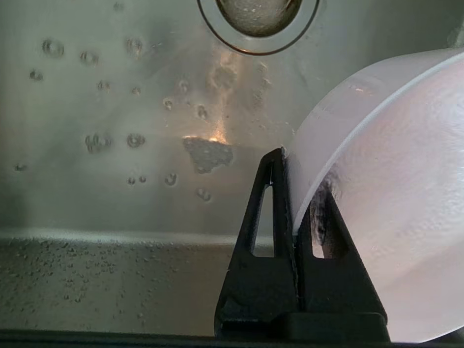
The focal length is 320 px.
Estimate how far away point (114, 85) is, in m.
0.281
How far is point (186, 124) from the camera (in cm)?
31.0
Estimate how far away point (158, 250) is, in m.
0.337
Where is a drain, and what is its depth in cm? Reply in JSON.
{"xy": [260, 21], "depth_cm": 28.9}
